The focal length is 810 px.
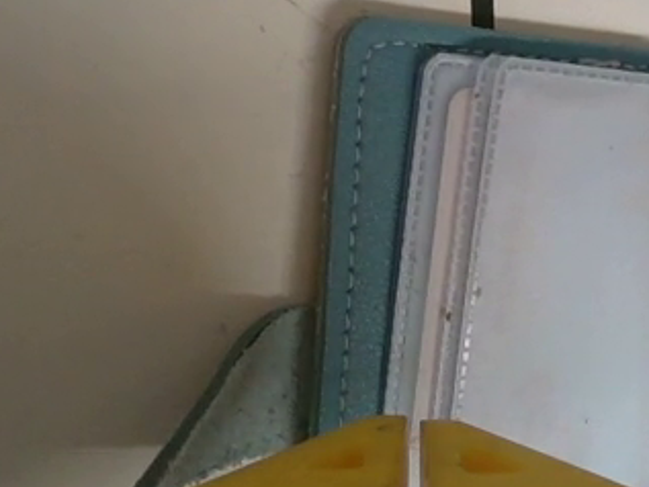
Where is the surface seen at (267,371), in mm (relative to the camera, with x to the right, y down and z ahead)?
(-8, 18, 117)

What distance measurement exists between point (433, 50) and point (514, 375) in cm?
5.2

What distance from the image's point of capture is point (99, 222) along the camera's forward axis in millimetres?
106

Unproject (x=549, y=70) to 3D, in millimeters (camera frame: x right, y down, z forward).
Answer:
(33, -25, 114)

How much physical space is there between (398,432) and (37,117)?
0.187 ft

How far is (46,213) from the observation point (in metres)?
0.10

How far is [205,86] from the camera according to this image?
0.11 meters

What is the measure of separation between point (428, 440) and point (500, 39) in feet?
0.20

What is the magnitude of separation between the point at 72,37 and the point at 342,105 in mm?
35

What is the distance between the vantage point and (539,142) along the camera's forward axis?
0.12m

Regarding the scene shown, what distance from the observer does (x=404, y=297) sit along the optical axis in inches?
4.61

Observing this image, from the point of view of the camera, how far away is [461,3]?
0.381 feet

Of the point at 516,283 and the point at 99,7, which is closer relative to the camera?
the point at 99,7

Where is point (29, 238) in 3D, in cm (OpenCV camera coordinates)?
(-3.6, -0.1, 10.4)

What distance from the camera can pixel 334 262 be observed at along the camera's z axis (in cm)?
11.4

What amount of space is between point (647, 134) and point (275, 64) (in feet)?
0.20

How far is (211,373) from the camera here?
11.6cm

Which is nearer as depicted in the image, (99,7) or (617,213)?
(99,7)

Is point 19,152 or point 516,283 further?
point 516,283

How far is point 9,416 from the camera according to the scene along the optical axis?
0.11 metres

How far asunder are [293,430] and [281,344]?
14 mm
